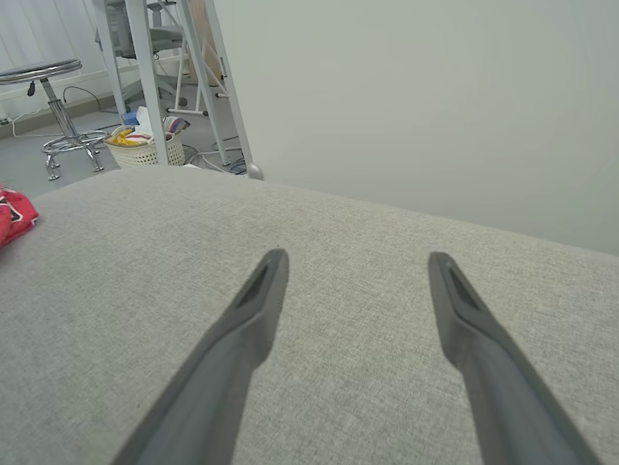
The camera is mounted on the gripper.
Ranking the round stool and the spot at column 367, row 402 by distance from the camera, which comes out farther? Use a full sentence.
Between the spot at column 367, row 402 and the round stool, the one that lies farther from the camera is the round stool.
Point to the filled basket.
column 142, row 147
